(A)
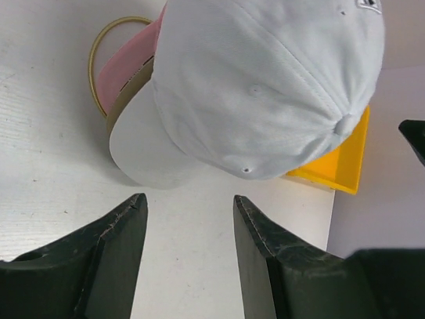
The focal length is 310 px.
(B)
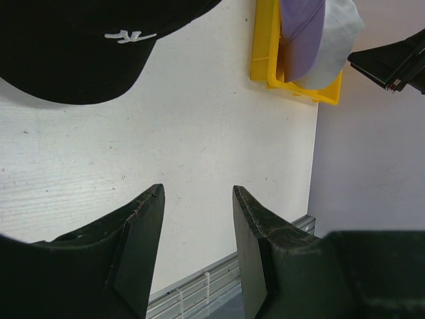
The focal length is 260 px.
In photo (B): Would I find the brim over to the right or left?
Right
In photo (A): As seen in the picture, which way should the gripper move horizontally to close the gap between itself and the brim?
Left
